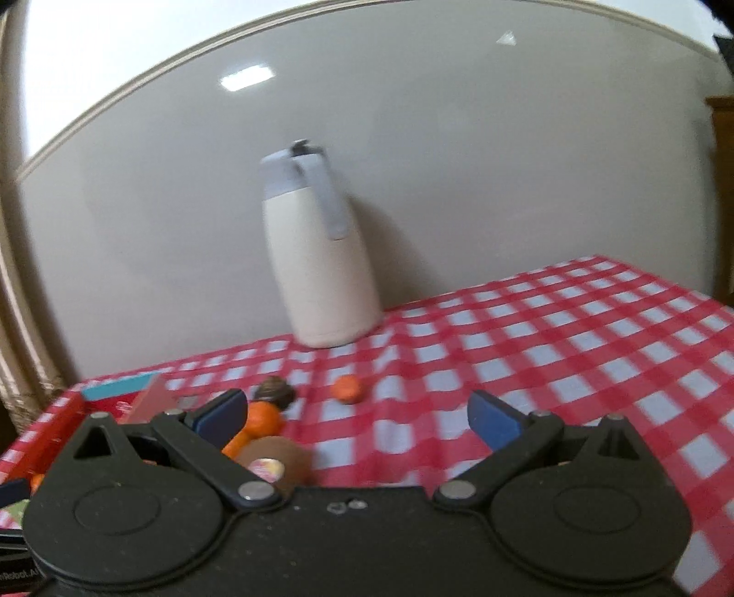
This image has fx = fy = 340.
Is the distance from the camera to the spot at 512,290 smaller than the distance from the camera to the spot at 246,255? Write 1 for yes and 0 for no. 1
Compute the norm of the vector from the spot at 644,299 to the spot at 248,55. 0.675 m
Camera distance of the spot at 391,303? 0.553 m
How far away from the viewer does the spot at 384,302 sit? 0.552 m
the depth at the spot at 585,128? 0.450 m
Depth reading at the spot at 644,299? 0.309 m
Estimate depth: the spot at 248,55. 0.421 m
